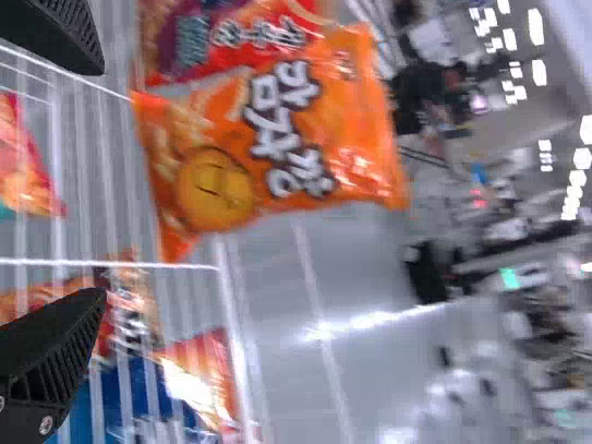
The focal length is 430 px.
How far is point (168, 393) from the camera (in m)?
0.373
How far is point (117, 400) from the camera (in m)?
0.370
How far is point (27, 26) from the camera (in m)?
0.114
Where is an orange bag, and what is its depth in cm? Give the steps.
Location: (293, 133)
Opposite edges: (148, 169), (388, 115)
Span in the image = √((388 - 148)² + (169 - 115)²) = 246 px
Physical span ≈ 21.2 cm
Depth = focal length × physical span / span in the image = 430 × 21.2 / 246 = 37.1 cm
